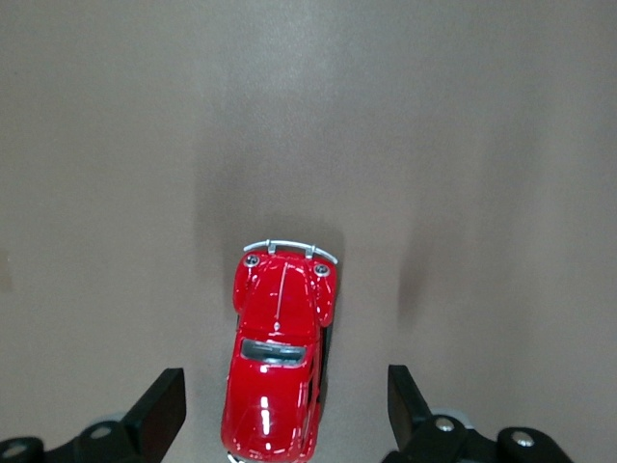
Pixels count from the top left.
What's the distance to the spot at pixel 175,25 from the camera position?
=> roughly 166 mm
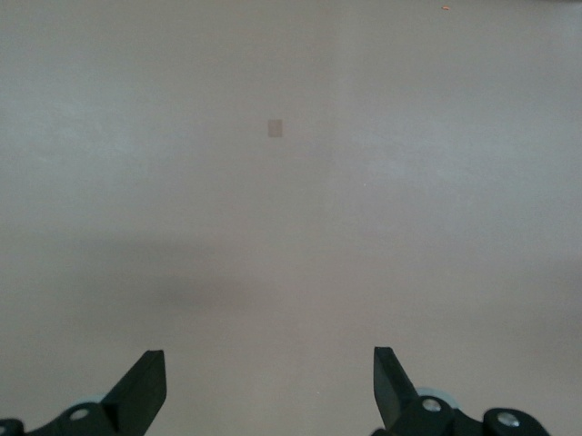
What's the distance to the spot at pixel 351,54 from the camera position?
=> roughly 569 mm
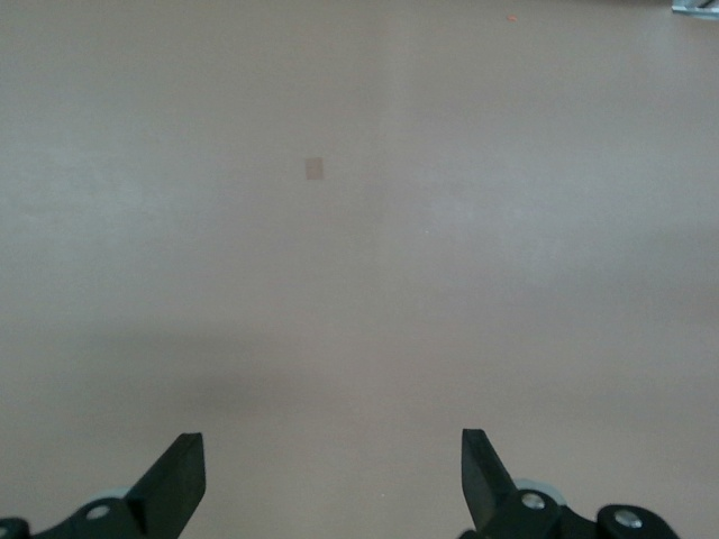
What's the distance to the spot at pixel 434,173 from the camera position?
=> roughly 595 mm
